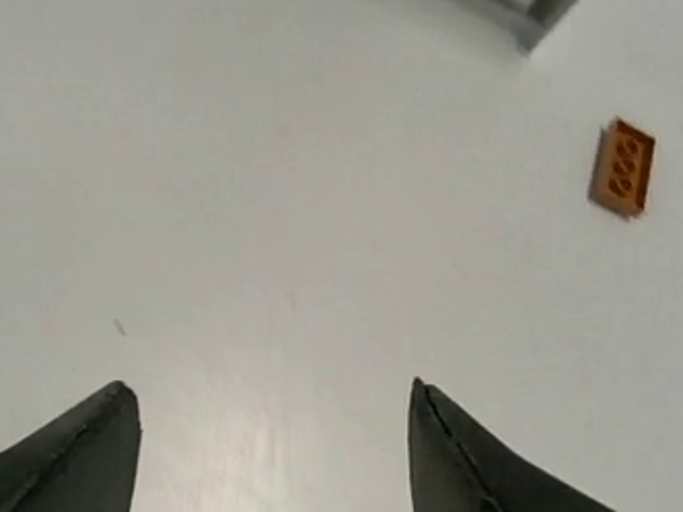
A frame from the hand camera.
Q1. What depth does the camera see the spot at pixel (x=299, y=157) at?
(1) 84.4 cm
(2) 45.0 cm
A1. 2

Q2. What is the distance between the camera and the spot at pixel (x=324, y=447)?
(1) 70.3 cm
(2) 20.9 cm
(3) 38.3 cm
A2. 3

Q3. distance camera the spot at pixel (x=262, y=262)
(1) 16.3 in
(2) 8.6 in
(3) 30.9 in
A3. 1

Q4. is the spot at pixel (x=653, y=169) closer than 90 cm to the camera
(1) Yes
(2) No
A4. 1

